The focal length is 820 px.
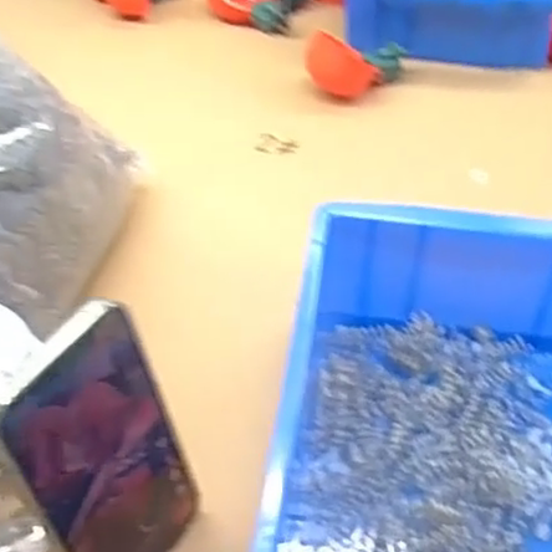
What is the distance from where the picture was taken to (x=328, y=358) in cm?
48.0

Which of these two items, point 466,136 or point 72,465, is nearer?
point 72,465

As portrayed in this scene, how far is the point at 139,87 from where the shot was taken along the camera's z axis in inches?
28.32

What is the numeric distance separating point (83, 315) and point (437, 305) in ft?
0.782

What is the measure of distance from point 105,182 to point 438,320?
0.229 metres

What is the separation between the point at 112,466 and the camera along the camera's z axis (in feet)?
1.201

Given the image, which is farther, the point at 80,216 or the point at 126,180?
the point at 126,180

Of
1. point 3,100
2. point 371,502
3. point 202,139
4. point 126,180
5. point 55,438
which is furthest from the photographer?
point 202,139

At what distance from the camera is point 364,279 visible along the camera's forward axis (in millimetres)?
495

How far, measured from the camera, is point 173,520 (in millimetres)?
412

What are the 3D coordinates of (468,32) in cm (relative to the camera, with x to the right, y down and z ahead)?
(18.1, -22.9, 74.9)

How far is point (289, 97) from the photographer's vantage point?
0.728 metres

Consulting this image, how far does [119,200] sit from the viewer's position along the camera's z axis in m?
0.554

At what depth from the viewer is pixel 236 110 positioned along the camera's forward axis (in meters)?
0.709

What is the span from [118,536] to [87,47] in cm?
51.4

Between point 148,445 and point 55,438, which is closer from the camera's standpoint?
point 55,438

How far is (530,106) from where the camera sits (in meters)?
0.707

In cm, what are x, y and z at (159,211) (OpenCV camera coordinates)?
(-8.2, -4.7, 59.4)

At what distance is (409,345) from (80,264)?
211 millimetres

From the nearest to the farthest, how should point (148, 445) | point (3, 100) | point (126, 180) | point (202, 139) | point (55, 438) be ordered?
1. point (55, 438)
2. point (148, 445)
3. point (3, 100)
4. point (126, 180)
5. point (202, 139)

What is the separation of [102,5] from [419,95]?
34.5 cm

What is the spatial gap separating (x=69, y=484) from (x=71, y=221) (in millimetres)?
200

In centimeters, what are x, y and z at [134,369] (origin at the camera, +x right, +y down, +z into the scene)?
(-5.9, 3.9, 35.9)
